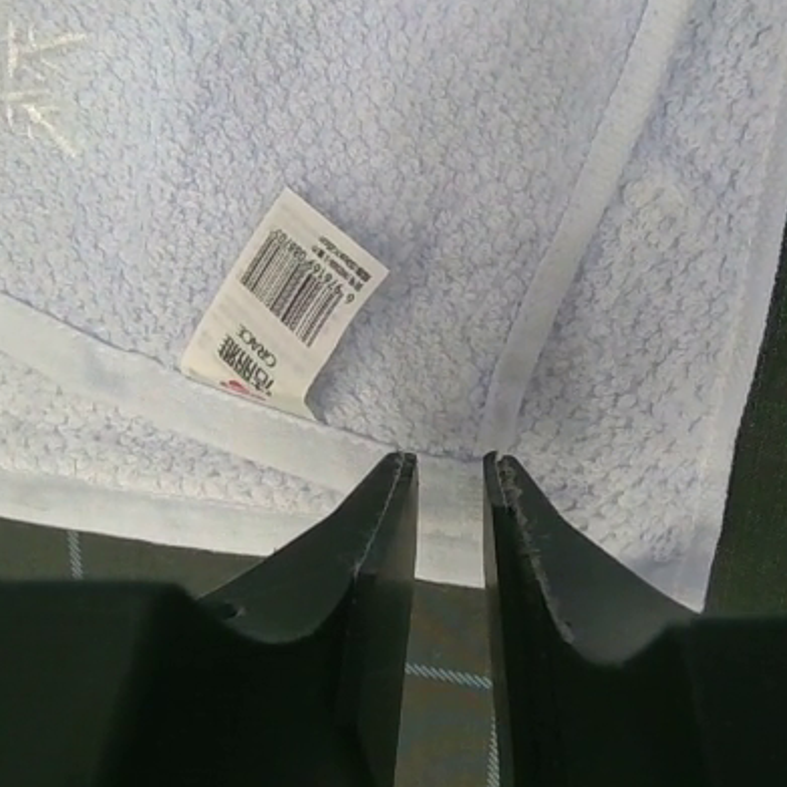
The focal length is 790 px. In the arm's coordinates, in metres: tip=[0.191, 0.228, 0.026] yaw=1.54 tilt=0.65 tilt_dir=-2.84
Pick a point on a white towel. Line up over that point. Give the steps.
White towel: pixel (524, 95)
Where the gripper would land: (466, 453)
Gap right in the image: about 0.011 m
Gap up in the image: about 0.069 m
Image right, in the arm's axes = (cos(yaw), sin(yaw)) = (cos(1.54), sin(1.54)) = (0.031, 1.000)
Image up, in the arm's axes = (-sin(yaw), cos(yaw)) = (-1.000, 0.031)
Move = gap right * image right + gap up * image up = 0.011 * (0.031, 1.000) + 0.069 * (-1.000, 0.031) = (-0.069, 0.013) m
New position = tip + move = (0.191, 0.228) + (-0.069, 0.013) = (0.122, 0.241) m
Length of the move = sqrt((-0.069)^2 + 0.013^2) = 0.070 m
Lined up to begin with (within 0.02 m)? 0.070 >= 0.02, so no
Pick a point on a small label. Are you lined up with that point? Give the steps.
Small label: pixel (300, 280)
Where the gripper would land: (466, 453)
Gap right in the image: about -0.031 m
Gap up in the image: about 0.035 m
Image right, in the arm's axes = (cos(yaw), sin(yaw)) = (cos(1.54), sin(1.54)) = (0.031, 1.000)
Image up, in the arm's axes = (-sin(yaw), cos(yaw)) = (-1.000, 0.031)
Move = gap right * image right + gap up * image up = -0.031 * (0.031, 1.000) + 0.035 * (-1.000, 0.031) = (-0.036, -0.030) m
New position = tip + move = (0.191, 0.228) + (-0.036, -0.030) = (0.155, 0.198) m
Length of the move = sqrt((-0.036)^2 + (-0.030)^2) = 0.047 m
Lined up (within 0.02 m)? 0.047 >= 0.02, so no
